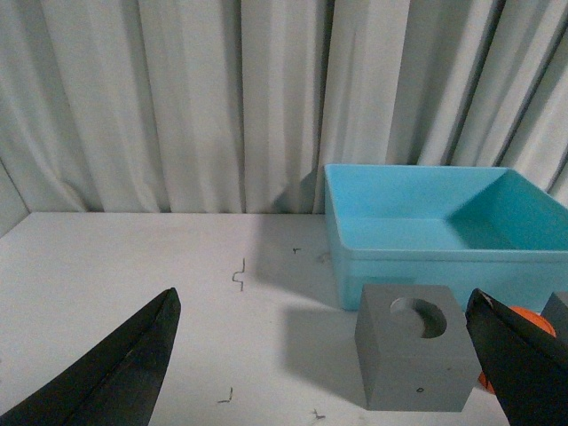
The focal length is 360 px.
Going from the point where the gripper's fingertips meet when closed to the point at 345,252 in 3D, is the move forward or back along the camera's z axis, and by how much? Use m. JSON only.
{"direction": "forward", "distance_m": 0.288}

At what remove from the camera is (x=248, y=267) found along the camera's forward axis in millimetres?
519

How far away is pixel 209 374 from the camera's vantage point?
37.2 cm

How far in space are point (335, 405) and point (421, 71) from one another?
18.22 inches

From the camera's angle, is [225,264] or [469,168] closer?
[225,264]

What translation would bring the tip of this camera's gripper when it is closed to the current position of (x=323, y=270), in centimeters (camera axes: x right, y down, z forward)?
(4.9, 5.4, 41.4)

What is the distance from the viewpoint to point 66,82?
502 millimetres

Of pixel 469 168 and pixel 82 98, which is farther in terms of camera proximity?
pixel 469 168

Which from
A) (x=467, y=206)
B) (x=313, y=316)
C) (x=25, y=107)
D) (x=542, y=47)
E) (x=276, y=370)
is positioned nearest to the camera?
(x=276, y=370)

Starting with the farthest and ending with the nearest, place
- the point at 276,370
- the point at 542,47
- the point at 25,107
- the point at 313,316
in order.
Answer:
1. the point at 25,107
2. the point at 542,47
3. the point at 313,316
4. the point at 276,370

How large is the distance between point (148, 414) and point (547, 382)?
89 mm

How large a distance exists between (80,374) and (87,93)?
0.551m

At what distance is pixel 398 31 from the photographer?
18.41 inches

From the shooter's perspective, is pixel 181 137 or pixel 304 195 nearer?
pixel 181 137

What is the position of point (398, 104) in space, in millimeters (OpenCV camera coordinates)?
(178, -176, 545)

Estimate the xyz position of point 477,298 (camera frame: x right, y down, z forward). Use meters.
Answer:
(0.053, 0.022, 0.096)

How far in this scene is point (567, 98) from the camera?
52.8 centimetres

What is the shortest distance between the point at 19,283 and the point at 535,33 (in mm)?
785

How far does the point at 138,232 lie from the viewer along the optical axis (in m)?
0.593

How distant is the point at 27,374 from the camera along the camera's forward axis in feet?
1.213

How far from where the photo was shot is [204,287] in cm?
48.3

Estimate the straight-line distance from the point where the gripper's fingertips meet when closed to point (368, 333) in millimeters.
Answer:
262

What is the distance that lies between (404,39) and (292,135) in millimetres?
206

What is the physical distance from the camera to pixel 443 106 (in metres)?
0.536

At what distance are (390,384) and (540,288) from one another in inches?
9.59

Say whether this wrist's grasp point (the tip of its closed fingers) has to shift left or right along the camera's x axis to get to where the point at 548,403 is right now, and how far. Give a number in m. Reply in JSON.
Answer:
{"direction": "right", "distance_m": 0.046}

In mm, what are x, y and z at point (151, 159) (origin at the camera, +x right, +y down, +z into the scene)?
(-221, -98, 590)
